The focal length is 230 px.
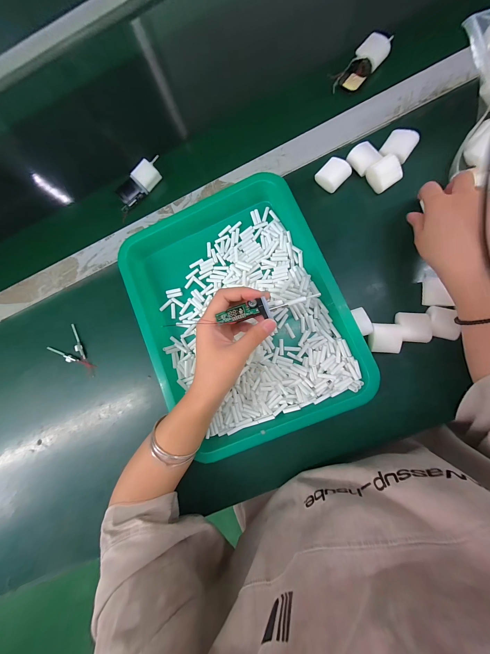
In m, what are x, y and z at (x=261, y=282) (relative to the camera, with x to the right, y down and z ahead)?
(0.023, -0.063, 0.319)

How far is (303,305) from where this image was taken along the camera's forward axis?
0.308 meters

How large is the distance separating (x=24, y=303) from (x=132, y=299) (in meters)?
0.231

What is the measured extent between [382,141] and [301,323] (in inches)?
10.85

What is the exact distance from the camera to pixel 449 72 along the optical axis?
0.319 meters

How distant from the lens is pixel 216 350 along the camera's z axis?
21.7 cm

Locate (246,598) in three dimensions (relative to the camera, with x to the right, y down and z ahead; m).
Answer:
(0.001, 0.232, 0.193)

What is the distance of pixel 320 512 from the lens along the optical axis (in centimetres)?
21.9

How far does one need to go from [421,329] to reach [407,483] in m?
0.174

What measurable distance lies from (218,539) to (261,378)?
20.9 centimetres

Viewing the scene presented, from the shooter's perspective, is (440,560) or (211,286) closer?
(440,560)

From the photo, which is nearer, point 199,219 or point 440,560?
point 440,560

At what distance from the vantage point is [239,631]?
17.8 centimetres

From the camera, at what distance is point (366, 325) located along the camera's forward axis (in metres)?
0.290

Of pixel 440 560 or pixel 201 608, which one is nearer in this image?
pixel 440 560

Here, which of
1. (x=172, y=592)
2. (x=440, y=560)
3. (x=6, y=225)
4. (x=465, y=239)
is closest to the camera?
(x=440, y=560)

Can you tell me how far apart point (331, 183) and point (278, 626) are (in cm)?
44.4

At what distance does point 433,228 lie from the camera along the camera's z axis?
255 mm

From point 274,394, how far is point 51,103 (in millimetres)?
1072

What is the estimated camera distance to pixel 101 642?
181 millimetres

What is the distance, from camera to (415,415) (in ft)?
0.943

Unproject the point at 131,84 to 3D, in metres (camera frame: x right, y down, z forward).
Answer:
(-0.400, -0.852, 0.795)

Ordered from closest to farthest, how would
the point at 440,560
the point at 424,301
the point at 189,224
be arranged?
the point at 440,560
the point at 424,301
the point at 189,224
